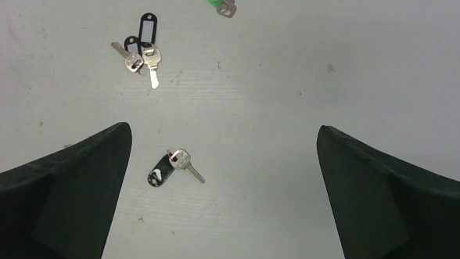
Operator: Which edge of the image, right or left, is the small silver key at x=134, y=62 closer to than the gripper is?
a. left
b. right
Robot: a.
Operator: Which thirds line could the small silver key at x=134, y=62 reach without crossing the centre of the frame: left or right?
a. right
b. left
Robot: b.
